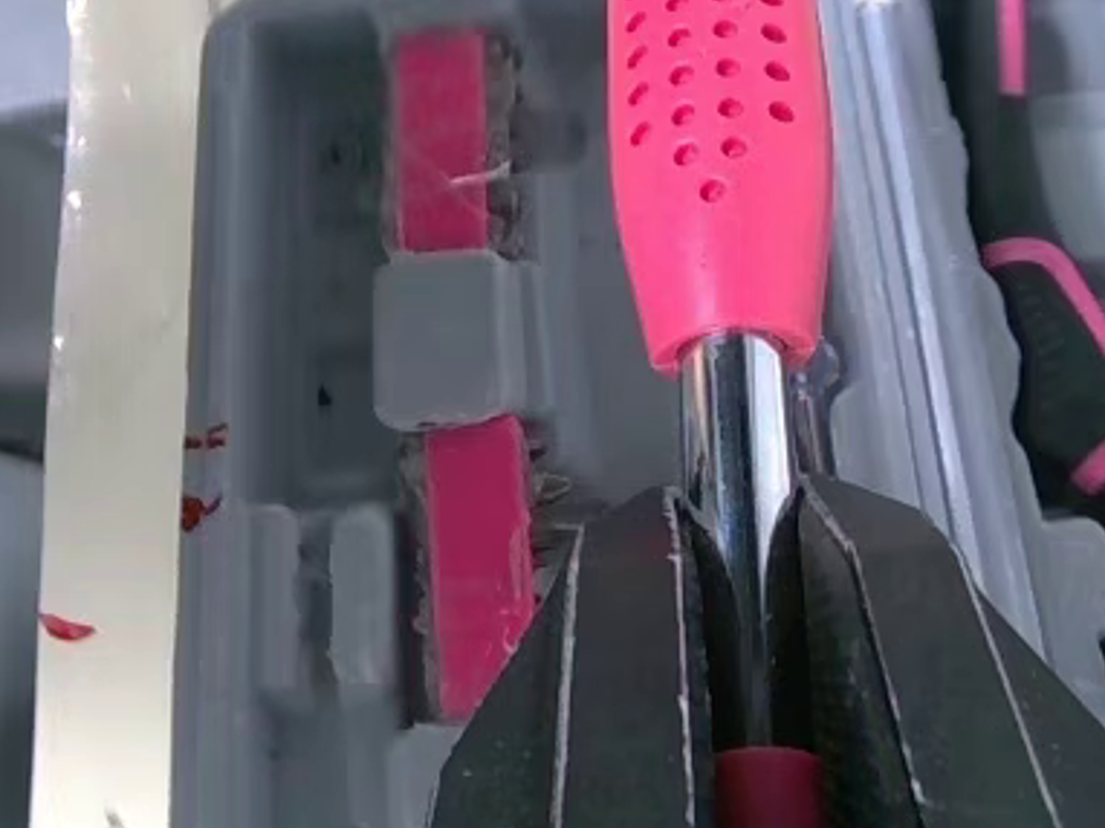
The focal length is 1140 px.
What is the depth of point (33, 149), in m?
0.347
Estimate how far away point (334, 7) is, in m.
0.212
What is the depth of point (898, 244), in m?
0.187
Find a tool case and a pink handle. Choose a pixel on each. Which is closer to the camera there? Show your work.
Tool case: at (308, 742), depth ≈ 18.1 cm
Pink handle: at (718, 111), depth ≈ 10.9 cm
Depths: 10.9 < 18.1
Closer: pink handle
